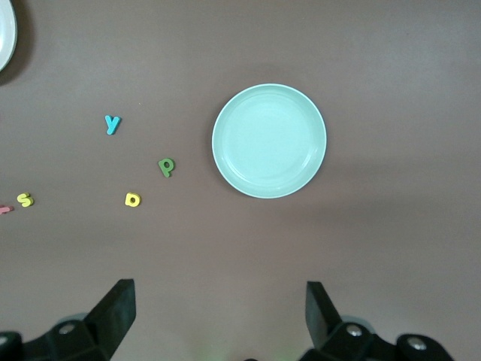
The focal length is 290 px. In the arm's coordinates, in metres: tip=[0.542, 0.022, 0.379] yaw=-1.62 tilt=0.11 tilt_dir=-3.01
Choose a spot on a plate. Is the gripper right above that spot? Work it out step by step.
Plate: at (269, 139)
Going straight down, the gripper lands at: (230, 169)
Gap right in the image ~ 0.072 m
Gap up in the image ~ 0.052 m
Image right, in the arm's axes = (cos(yaw), sin(yaw)) = (cos(-1.62), sin(-1.62)) = (-0.049, -0.999)
Image up, in the arm's axes = (-sin(yaw), cos(yaw)) = (0.999, -0.049)
Move = gap right * image right + gap up * image up = 0.072 * (-0.049, -0.999) + 0.052 * (0.999, -0.049) = (0.048, -0.074) m
Target = tip + move = (0.542, 0.022) + (0.048, -0.074) = (0.590, -0.052) m
Distance to move = sqrt(0.048**2 + (-0.074)**2) = 0.088 m
Lined up (within 0.02 m)? 0.088 >= 0.02, so no
